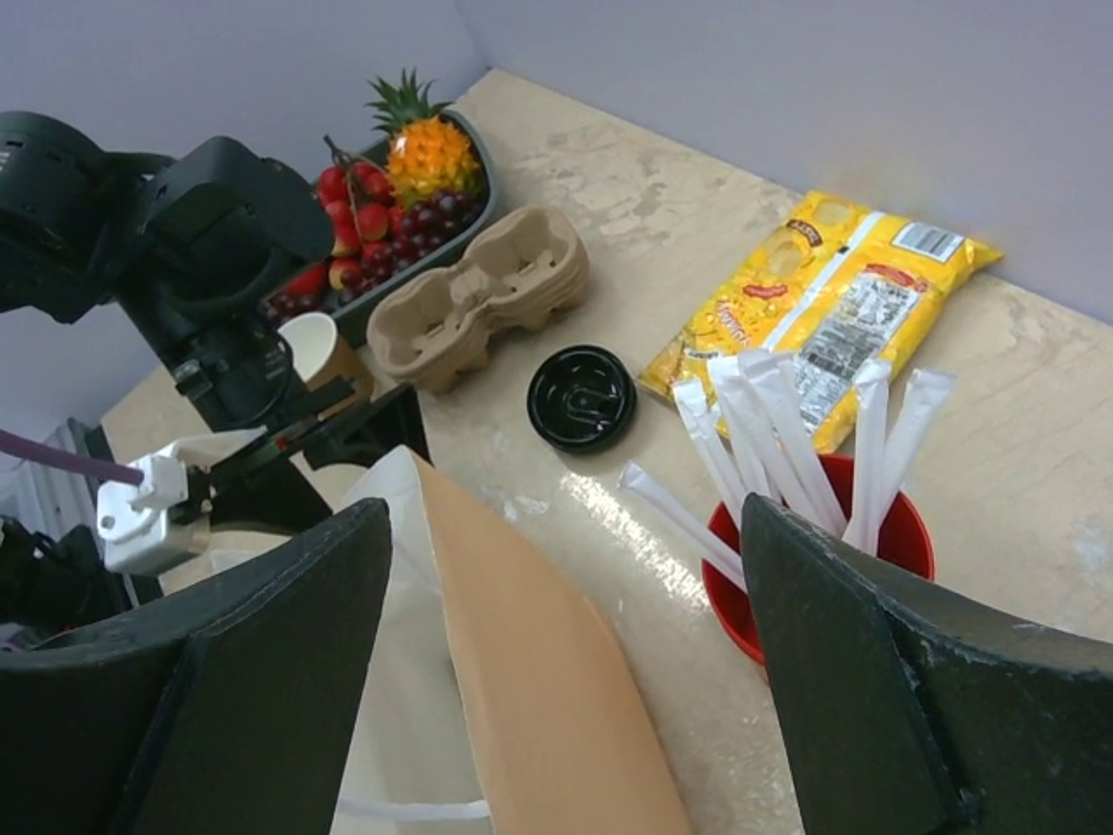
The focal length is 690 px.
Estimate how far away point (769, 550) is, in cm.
12.7
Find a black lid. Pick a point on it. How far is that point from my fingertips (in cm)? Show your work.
Where the fingertips would meet: pixel (563, 510), depth ≈ 14.9 cm
Black lid: pixel (581, 400), depth ≈ 57.5 cm
Ahead = object depth - fingertip depth = 57.5 - 14.9 = 42.6 cm
Right of the fingertips ≈ 1.1 cm
Down from the fingertips ≈ -4.1 cm
Total distance = √(ahead² + right² + down²) = √(42.6² + 1.1² + (-4.1)²) = 42.8 cm
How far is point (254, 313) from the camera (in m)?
0.366
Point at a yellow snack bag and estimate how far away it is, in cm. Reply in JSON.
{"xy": [847, 286], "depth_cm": 52.2}
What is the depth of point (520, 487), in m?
0.582
